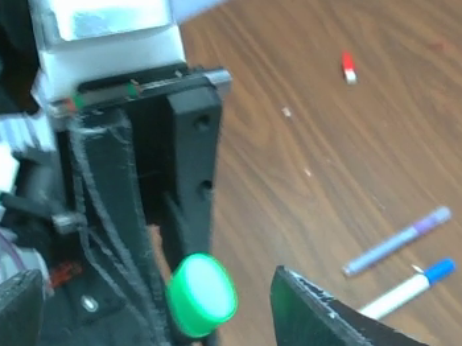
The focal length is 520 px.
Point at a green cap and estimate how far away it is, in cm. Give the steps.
Pixel: (199, 291)
Edges: (179, 265), (219, 326)
Apparent size = √((219 - 179)² + (326 - 265)²) = 73 px
Actual size ≈ 2.6 cm
Distance from the camera = focal length × actual size / apparent size = 520 × 2.6 / 73 = 18.5 cm
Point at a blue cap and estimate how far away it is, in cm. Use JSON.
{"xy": [444, 268], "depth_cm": 48.4}
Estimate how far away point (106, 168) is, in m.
0.215
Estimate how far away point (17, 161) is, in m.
0.481
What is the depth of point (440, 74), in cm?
59.0
